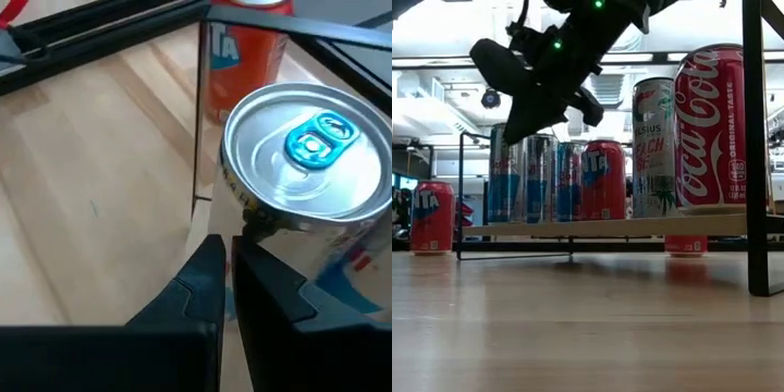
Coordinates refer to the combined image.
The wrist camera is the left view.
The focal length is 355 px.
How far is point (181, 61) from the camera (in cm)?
39.3
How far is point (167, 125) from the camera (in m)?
0.342
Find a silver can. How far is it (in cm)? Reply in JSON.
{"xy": [312, 164], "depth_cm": 10.1}
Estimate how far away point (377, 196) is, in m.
0.098
